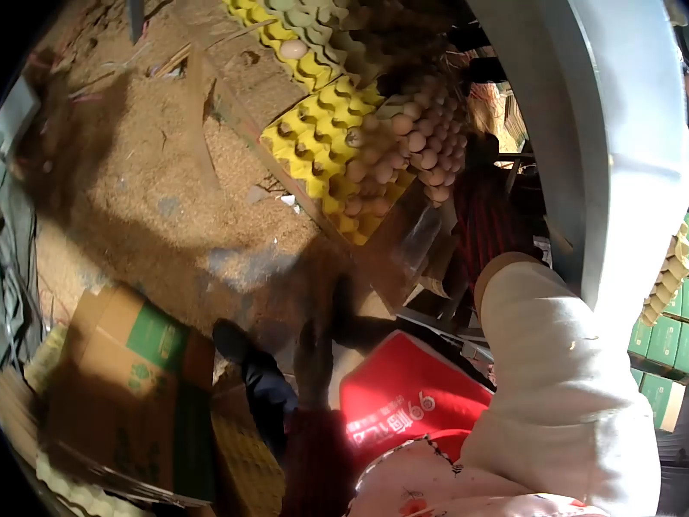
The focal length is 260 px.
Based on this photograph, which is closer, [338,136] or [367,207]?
[338,136]

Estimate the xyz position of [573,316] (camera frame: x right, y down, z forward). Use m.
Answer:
(0.169, 0.042, 0.137)

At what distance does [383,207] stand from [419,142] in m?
0.15

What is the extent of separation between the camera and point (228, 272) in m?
0.74

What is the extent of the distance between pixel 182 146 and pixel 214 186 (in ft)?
0.51

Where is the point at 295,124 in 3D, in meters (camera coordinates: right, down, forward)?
(-0.090, -0.234, 0.415)

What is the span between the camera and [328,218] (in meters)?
0.50

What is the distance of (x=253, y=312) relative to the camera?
0.80 meters

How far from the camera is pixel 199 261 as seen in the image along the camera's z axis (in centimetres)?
67.5

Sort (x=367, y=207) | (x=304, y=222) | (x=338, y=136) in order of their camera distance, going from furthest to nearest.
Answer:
1. (x=304, y=222)
2. (x=367, y=207)
3. (x=338, y=136)

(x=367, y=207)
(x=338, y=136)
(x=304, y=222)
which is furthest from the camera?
(x=304, y=222)

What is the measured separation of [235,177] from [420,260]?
57.1cm

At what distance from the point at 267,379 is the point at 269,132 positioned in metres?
0.57

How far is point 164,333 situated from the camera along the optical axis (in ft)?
1.86

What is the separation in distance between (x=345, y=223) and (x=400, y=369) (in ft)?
1.06

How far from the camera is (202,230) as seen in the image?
670 millimetres

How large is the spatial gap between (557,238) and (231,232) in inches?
29.52

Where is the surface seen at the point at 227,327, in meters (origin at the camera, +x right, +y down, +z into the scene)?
(-0.365, 0.207, 0.743)

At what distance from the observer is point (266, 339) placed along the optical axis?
81.7cm

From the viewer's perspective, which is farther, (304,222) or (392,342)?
(304,222)

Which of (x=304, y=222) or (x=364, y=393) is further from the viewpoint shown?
(x=304, y=222)

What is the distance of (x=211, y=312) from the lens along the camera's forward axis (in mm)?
708

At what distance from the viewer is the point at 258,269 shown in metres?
0.79
